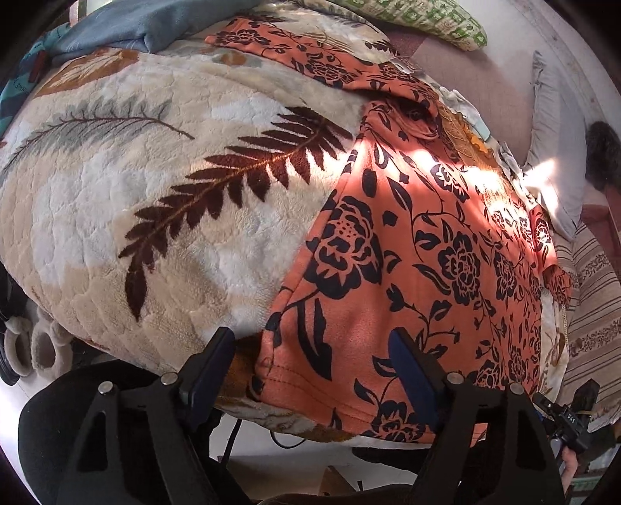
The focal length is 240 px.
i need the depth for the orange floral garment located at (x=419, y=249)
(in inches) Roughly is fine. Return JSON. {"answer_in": 7}
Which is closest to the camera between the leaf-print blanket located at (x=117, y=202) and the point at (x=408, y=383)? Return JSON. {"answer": "point at (x=408, y=383)"}
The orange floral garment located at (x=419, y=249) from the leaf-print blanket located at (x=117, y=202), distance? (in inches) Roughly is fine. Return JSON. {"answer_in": 9}
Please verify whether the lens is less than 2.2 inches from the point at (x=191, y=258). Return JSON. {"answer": false}
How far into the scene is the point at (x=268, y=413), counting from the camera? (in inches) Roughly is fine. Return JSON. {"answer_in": 5}
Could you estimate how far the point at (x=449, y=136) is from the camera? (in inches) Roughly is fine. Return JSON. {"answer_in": 12}
